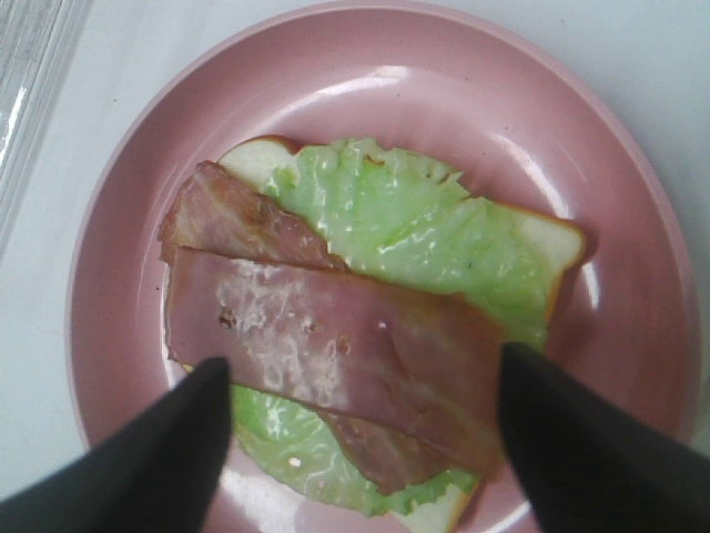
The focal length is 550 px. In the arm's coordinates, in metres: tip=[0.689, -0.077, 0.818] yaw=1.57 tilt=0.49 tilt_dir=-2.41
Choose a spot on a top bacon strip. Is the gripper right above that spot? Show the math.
Top bacon strip: pixel (334, 345)
Going straight down, the gripper lands at: (406, 349)
Error right in the image ≈ -0.023 m
Error up in the image ≈ 0.000 m
Image right, in the arm's axes = (cos(yaw), sin(yaw)) = (cos(1.57), sin(1.57)) = (0.001, 1.000)
Image up, in the arm's axes = (-sin(yaw), cos(yaw)) = (-1.000, 0.001)
Move = error right × image right + error up × image up = -0.023 × (0.001, 1.000) + 0.000 × (-1.000, 0.001) = (0.000, -0.023) m
Goal = tip + move = (0.689, -0.077) + (0.000, -0.023) = (0.689, -0.100) m
Distance to move = √(0.000² + (-0.023)²) = 0.023 m
Lined up (within 0.02 m)? 0.023 ≥ 0.02, so no
